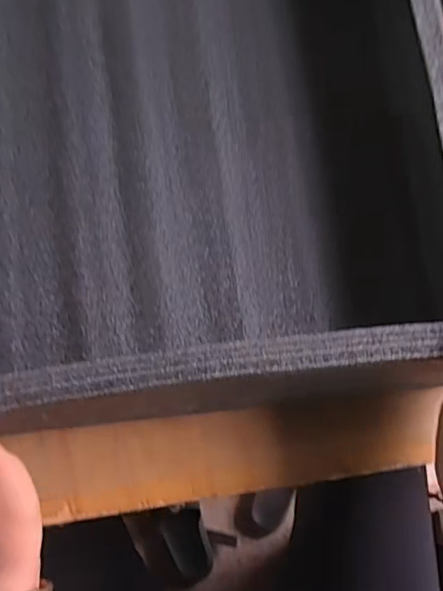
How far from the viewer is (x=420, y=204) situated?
479 mm

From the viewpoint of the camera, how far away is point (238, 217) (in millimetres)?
490

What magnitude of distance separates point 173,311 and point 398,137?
24.6cm

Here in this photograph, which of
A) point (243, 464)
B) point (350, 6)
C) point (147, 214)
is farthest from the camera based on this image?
point (350, 6)

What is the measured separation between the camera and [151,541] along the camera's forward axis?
105.6cm

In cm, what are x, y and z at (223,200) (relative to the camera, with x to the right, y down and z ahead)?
(0.1, -7.8, 49.6)

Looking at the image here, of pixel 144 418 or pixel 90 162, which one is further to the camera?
pixel 90 162

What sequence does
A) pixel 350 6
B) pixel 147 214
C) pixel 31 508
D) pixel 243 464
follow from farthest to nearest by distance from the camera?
pixel 350 6 > pixel 147 214 > pixel 243 464 > pixel 31 508

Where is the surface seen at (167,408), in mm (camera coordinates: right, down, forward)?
(-45, 94, 443)

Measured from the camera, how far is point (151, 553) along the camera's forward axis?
1048 millimetres

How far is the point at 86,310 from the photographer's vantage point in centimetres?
45.6

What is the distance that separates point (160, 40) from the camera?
0.548 metres

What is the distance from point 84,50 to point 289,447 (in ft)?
1.335

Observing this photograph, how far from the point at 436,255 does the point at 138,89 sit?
302 millimetres

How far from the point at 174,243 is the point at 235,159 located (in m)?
0.096

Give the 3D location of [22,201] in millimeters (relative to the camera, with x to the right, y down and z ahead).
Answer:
(-172, -77, 491)

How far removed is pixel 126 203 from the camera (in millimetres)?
495

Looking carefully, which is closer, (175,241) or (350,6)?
(175,241)

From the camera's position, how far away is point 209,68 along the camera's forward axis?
1.775ft

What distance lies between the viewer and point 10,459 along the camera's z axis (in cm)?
33.6

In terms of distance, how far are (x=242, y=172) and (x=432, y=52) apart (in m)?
0.173

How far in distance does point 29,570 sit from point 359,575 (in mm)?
321

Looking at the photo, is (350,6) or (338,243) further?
(350,6)
